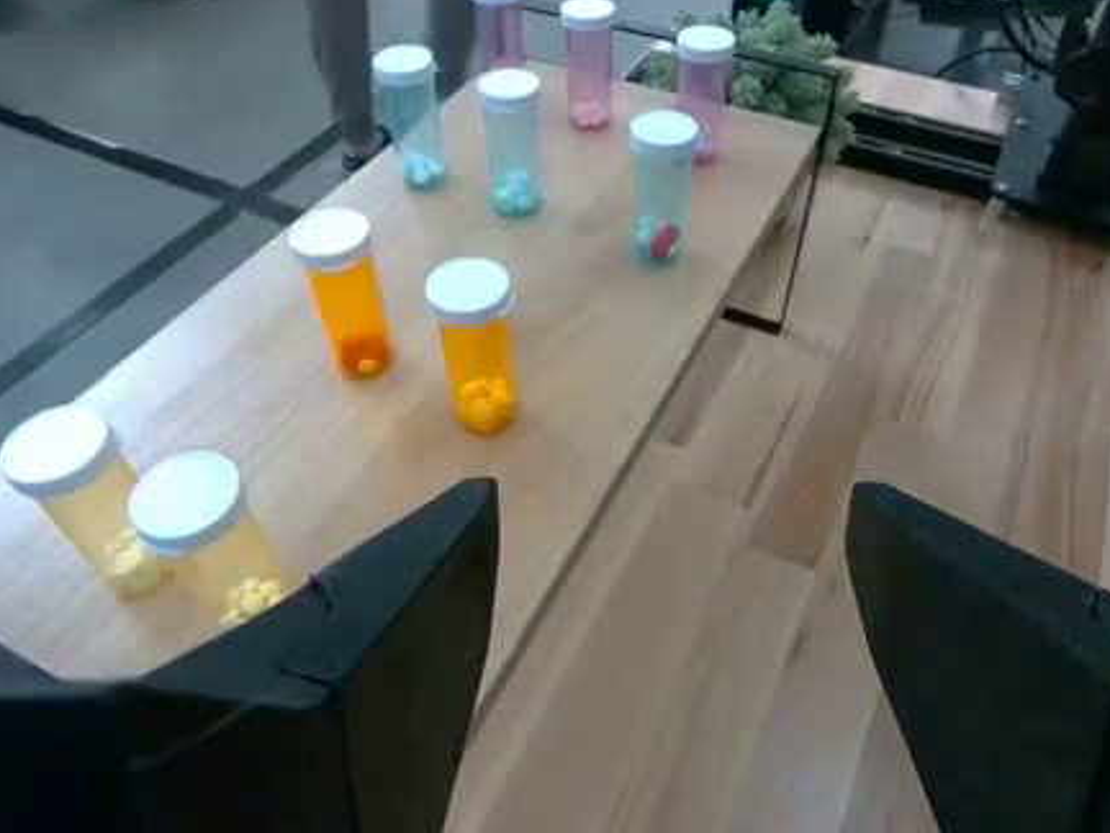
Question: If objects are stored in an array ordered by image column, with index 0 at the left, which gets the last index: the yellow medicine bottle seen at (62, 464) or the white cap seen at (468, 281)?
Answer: The white cap.

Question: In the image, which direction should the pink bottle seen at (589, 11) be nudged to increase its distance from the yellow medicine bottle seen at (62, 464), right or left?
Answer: Right.

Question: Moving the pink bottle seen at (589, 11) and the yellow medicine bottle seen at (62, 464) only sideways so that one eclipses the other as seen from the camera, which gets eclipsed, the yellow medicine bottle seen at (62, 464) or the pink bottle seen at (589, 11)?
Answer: The pink bottle.

